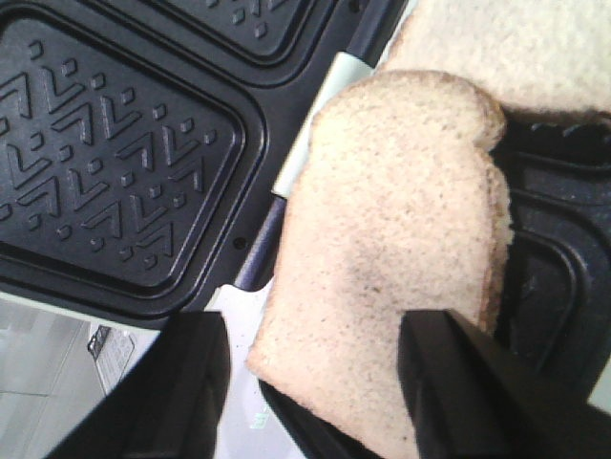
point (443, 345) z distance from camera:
9.7 cm
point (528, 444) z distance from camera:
6.8 cm
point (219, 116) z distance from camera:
21.2 cm
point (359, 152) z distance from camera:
16.9 cm
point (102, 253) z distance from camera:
21.5 cm
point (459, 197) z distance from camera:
14.2 cm
